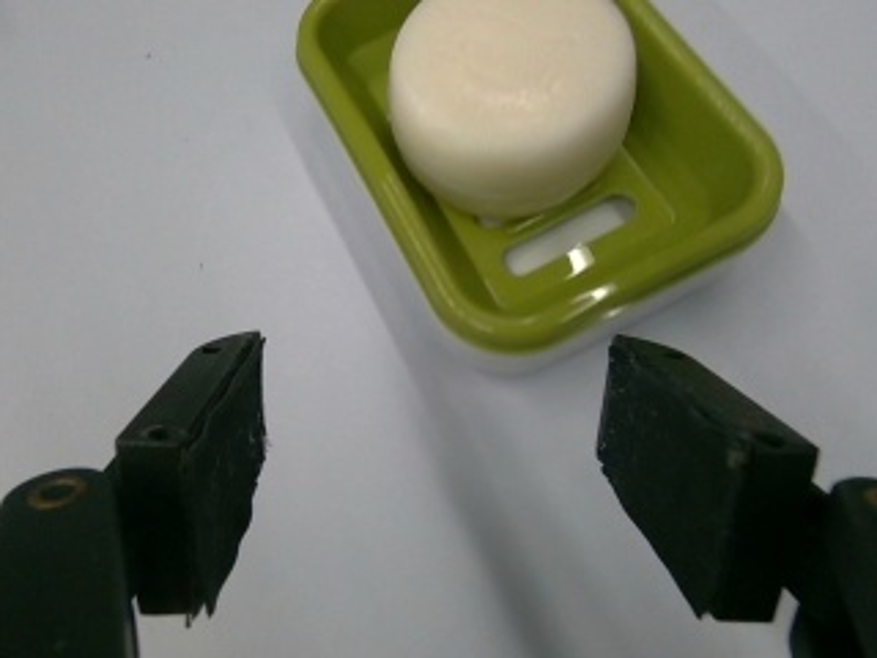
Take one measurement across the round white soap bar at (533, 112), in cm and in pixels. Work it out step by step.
Real span ≈ 6.1 cm
Opposite edges: (390, 112), (631, 112)
Span in the image = 631 − 390 = 241 px
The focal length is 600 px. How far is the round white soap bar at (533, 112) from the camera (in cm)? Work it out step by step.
Distance = focal length × real span ÷ span in the image = 600 × 6.1 ÷ 241 = 15.2 cm
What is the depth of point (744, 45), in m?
0.195
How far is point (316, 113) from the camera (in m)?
0.212
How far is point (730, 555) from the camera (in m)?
0.069
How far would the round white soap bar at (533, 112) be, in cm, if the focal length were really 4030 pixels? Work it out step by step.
Distance = focal length × real span ÷ span in the image = 4030 × 6.1 ÷ 241 = 102.0 cm
